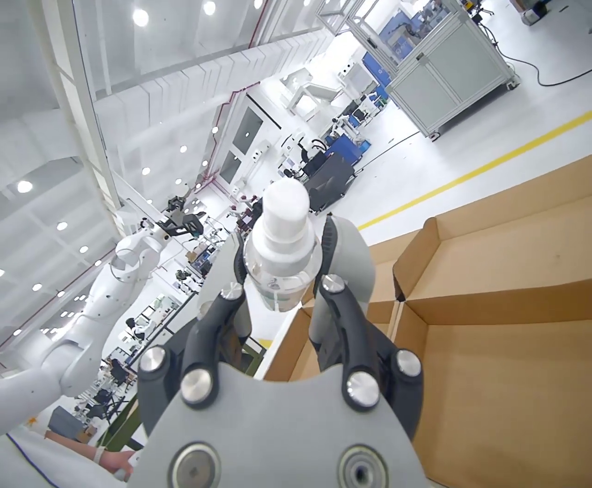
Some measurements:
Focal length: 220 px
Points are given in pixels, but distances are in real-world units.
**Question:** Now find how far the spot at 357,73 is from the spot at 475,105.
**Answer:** ~413.8 centimeters.

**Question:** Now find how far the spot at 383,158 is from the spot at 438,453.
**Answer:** ~393.9 centimeters.

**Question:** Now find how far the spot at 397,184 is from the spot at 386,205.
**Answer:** ~38.7 centimeters.

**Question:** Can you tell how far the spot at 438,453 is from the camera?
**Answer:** ~23.6 centimeters.

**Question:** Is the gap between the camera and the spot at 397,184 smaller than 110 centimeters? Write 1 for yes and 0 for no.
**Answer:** 0

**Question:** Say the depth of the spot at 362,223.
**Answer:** ~246.0 centimeters.

